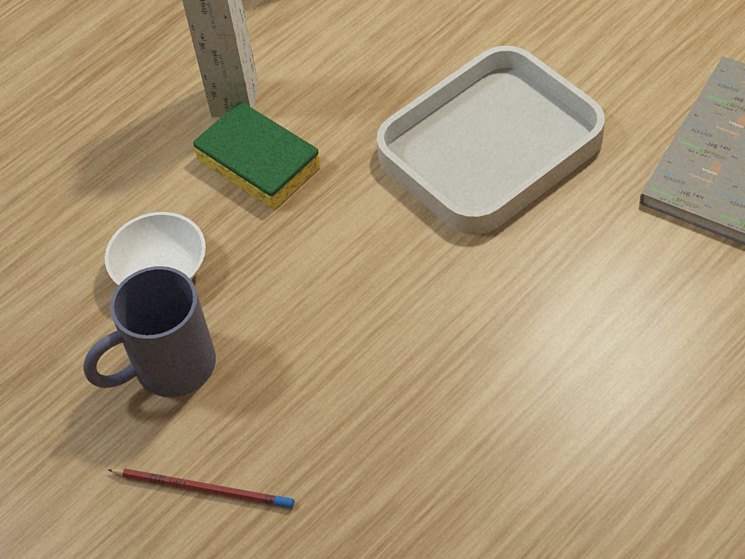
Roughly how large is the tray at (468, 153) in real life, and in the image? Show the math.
Physical size ≈ 17.8 cm
Opposite edges: (413, 195), (566, 79)
Apparent size = √((566 − 413)² + (195 − 79)²) = 192 px
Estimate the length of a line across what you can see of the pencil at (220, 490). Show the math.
Physical size ≈ 14.8 cm
Opposite edges: (108, 470), (293, 503)
Apparent size = √((293 − 108)² + (503 − 470)²) = 188 px
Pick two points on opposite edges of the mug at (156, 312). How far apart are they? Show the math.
Physical size ≈ 10.2 cm
Opposite edges: (146, 388), (163, 266)
Apparent size = √((163 − 146)² + (388 − 266)²) = 123 px
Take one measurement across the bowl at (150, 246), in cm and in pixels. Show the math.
Physical size ≈ 8.3 cm
Opposite edges: (105, 250), (204, 243)
Apparent size = √((204 − 105)² + (250 − 243)²) = 99 px
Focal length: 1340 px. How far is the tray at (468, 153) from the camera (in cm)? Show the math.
Depth = focal length × physical size ÷ apparent size = 1340 × 17.8 ÷ 192 = 124.2 cm
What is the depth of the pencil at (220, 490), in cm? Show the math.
Depth = focal length × physical size ÷ apparent size = 1340 × 14.8 ÷ 188 = 105.5 cm
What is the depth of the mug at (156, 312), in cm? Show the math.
Depth = focal length × physical size ÷ apparent size = 1340 × 10.2 ÷ 123 = 111.1 cm
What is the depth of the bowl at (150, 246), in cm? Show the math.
Depth = focal length × physical size ÷ apparent size = 1340 × 8.3 ÷ 99 = 112.3 cm
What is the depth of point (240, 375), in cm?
107.7
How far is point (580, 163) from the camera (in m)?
1.175
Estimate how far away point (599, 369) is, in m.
1.057
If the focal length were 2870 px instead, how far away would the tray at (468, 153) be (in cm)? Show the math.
Depth = focal length × physical size ÷ apparent size = 2870 × 17.8 ÷ 192 = 266.1 cm
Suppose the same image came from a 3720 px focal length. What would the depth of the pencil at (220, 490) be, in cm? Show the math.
Depth = focal length × physical size ÷ apparent size = 3720 × 14.8 ÷ 188 = 292.9 cm
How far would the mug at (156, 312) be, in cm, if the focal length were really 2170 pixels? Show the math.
Depth = focal length × physical size ÷ apparent size = 2170 × 10.2 ÷ 123 = 180.0 cm
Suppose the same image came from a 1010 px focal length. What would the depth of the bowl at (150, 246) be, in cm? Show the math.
Depth = focal length × physical size ÷ apparent size = 1010 × 8.3 ÷ 99 = 84.7 cm
